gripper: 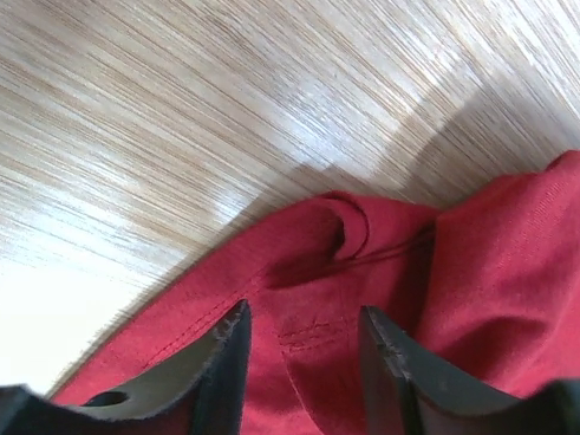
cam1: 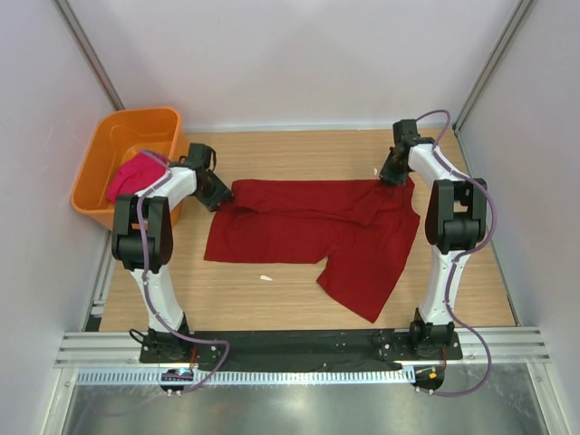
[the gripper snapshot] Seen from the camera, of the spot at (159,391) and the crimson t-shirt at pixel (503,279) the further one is the crimson t-shirt at pixel (503,279).
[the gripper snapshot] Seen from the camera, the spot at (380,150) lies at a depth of 0.15 meters.
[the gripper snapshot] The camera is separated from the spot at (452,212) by 0.14 meters.
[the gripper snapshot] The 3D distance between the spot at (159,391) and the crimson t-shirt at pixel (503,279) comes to 0.10 meters.
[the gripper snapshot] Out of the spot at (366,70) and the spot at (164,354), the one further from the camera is the spot at (164,354).
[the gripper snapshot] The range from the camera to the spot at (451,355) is 0.14 meters.
